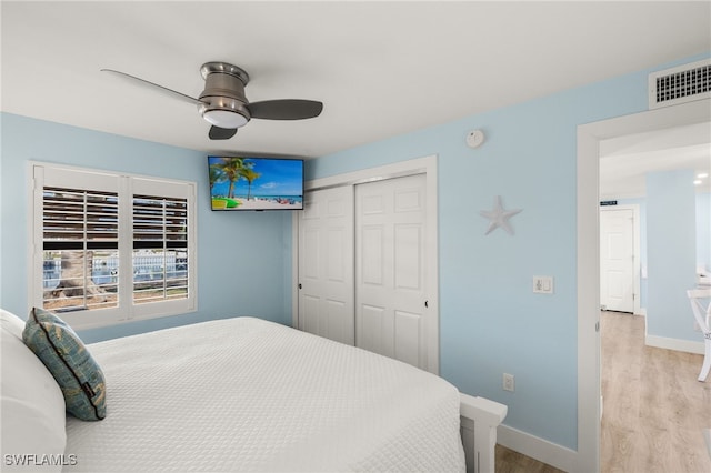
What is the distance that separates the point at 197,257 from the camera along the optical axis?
10.6 ft

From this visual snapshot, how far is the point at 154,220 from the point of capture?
2988 millimetres

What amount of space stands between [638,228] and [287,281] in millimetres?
6341

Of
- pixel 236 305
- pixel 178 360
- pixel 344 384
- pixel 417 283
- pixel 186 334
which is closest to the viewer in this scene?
pixel 344 384

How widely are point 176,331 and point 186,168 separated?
173cm

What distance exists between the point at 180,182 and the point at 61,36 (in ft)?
5.78

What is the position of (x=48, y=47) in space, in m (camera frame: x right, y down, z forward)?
(-1.43, -0.88, 1.52)

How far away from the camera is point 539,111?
2.13 metres

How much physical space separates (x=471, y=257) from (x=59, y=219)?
10.3 ft

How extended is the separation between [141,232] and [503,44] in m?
3.05

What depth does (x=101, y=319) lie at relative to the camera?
2.69 m

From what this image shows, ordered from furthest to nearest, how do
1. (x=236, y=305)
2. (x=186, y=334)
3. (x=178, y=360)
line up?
(x=236, y=305), (x=186, y=334), (x=178, y=360)

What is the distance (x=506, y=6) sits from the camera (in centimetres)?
128

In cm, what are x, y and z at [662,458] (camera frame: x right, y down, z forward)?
(195, 140, 208)

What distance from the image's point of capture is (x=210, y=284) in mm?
3314

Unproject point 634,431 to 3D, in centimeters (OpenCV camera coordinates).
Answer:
(201, 140, 236)

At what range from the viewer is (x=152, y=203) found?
2.98 meters

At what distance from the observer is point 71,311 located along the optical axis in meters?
2.55

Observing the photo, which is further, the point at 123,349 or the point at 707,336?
the point at 707,336

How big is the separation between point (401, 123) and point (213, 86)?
1.43m

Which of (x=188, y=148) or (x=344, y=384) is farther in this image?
(x=188, y=148)

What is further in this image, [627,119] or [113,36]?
[627,119]

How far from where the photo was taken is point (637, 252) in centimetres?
592
